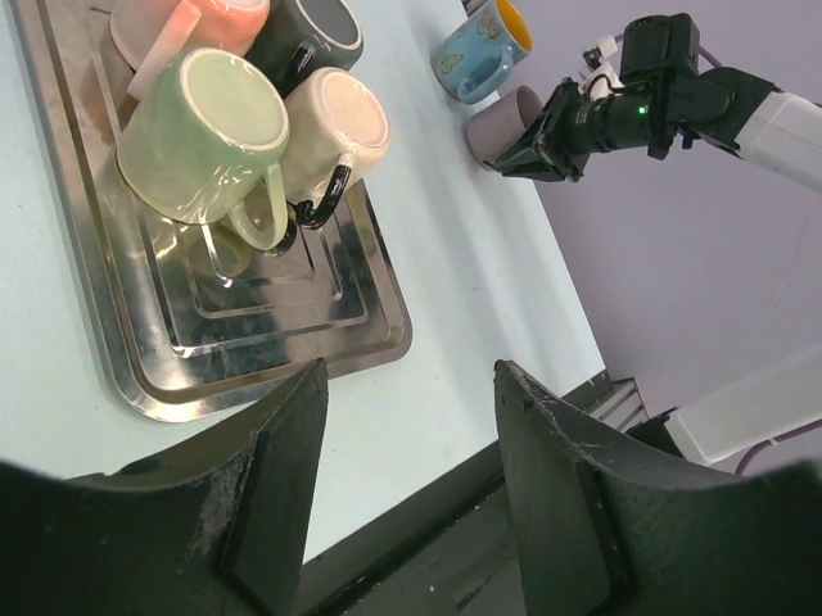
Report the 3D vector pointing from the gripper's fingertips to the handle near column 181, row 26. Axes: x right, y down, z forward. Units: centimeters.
(-14.9, -20.3, 17.2)
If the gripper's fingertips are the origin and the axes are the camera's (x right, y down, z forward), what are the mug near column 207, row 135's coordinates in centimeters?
(-11.9, -12.1, 14.1)
